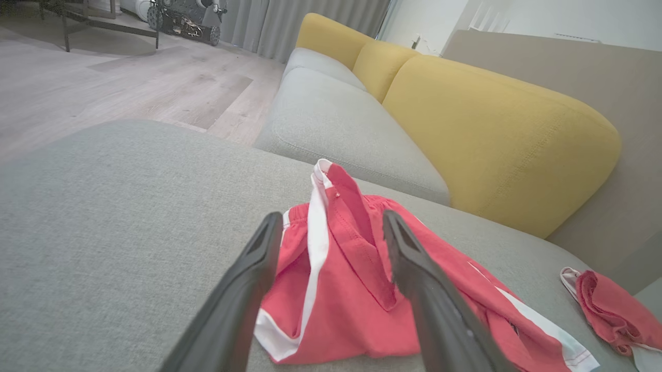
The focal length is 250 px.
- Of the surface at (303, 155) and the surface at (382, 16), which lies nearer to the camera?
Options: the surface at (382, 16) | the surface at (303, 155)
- the surface at (303, 155)
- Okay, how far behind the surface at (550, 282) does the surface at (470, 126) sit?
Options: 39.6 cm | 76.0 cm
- 39.6 cm
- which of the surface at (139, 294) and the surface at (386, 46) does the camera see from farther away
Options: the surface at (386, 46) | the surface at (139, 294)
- the surface at (386, 46)
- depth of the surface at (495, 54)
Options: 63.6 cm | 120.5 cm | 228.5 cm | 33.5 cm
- 120.5 cm
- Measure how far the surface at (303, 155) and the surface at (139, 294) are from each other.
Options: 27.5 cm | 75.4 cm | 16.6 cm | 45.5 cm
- 45.5 cm
